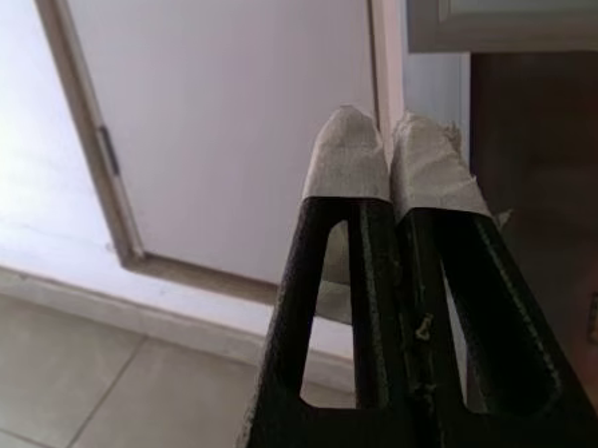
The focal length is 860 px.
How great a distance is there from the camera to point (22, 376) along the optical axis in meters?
1.77

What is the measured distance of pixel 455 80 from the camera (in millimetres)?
887

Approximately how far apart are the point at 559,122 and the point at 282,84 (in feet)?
1.67

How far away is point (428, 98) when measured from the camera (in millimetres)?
900

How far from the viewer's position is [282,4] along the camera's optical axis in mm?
1176

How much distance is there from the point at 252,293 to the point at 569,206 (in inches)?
31.24

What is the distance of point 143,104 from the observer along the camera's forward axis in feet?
4.69

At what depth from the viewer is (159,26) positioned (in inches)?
51.02

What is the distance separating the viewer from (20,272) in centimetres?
188.5

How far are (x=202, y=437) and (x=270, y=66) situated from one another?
0.73 meters

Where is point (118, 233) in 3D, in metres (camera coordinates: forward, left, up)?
(1.660, 0.342, -0.016)

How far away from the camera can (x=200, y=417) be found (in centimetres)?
164.2

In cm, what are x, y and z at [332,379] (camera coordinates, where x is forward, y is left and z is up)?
(157.9, -6.3, -27.9)

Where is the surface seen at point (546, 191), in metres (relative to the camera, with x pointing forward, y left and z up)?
(0.935, -0.270, 0.036)

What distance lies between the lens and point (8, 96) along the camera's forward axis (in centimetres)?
150.9
